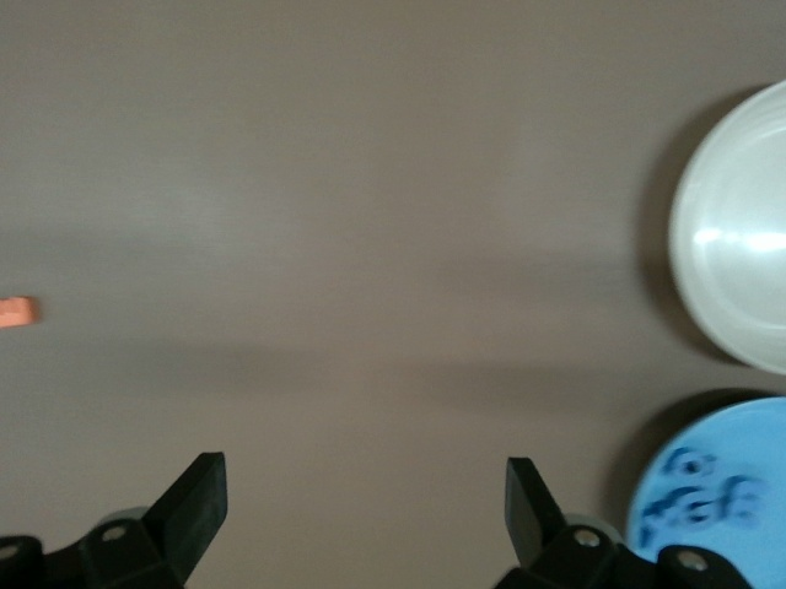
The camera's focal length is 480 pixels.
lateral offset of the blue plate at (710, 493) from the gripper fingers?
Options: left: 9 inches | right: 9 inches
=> right: 9 inches
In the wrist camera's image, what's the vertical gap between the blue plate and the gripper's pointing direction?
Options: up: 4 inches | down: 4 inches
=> down: 4 inches
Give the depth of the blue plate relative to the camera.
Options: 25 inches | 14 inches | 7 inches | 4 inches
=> 14 inches
